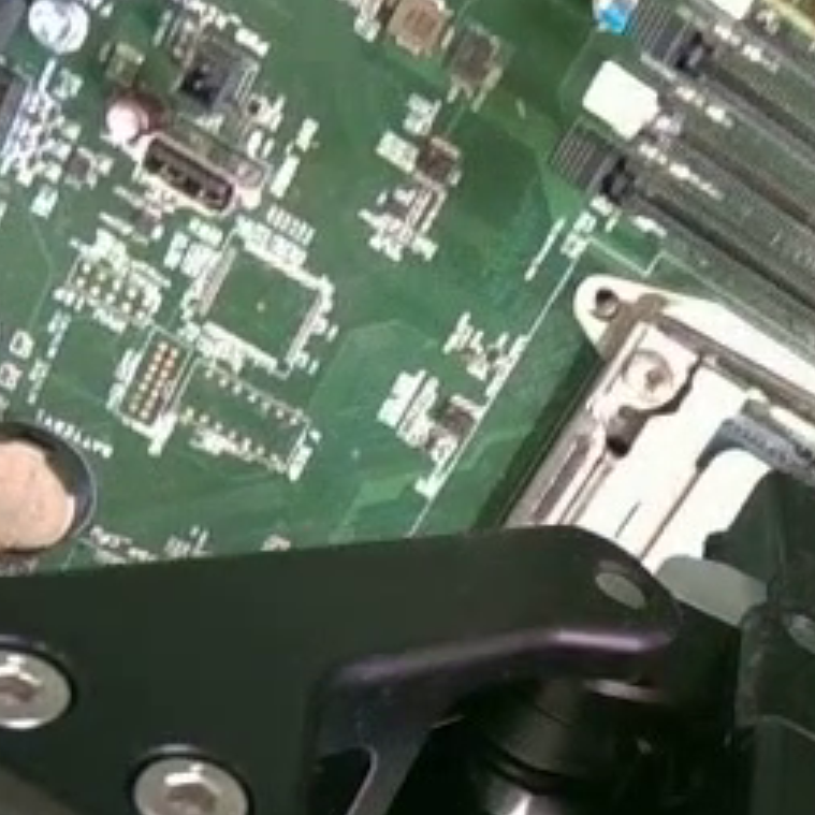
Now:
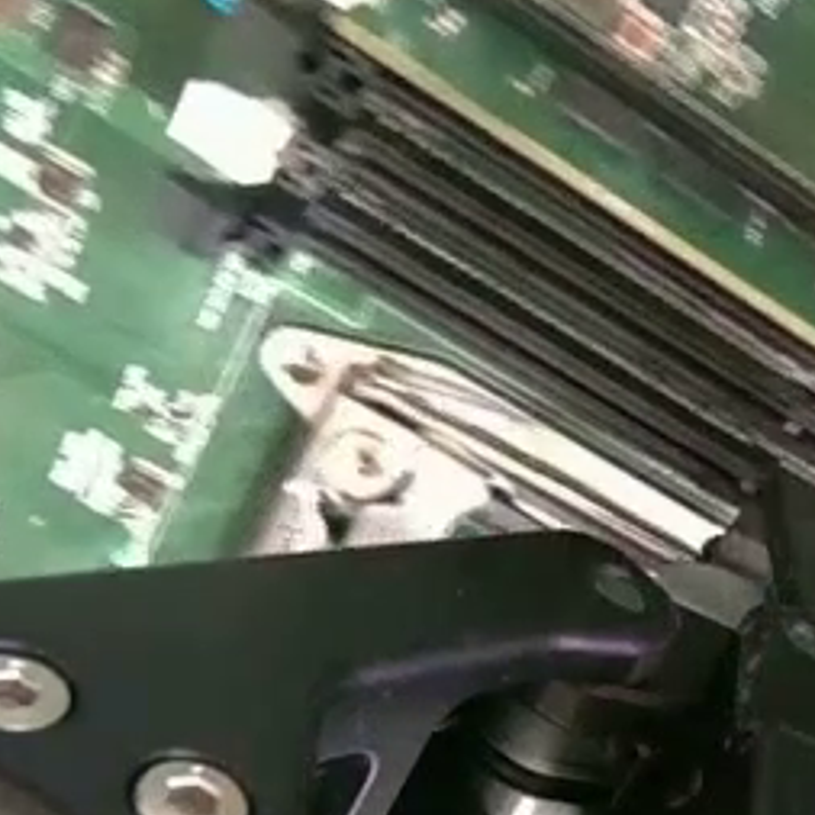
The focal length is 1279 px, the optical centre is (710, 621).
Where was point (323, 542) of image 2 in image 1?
[608, 450]
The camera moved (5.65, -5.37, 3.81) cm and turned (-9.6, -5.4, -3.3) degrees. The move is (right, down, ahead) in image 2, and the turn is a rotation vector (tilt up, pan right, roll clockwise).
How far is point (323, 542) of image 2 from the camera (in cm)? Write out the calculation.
Same point in image 1: (608, 450)
Lens distortion: small
Corrected for the turn = (608, 450) rotated by (9.6, 5.4, 3.3) degrees = (744, 223)
Shift in x = 744 - 323 = 421 px
Pixels from centre = 744 - 710 = 34 px
Depth = (focal length · move right - pixels from centre · move ahead) / shift = (1279 · 5.65 - 34 · 3.81) / 421 = (7226.35 - 129.54) / 421 = 7096.81 / 421 = 16.9 cm
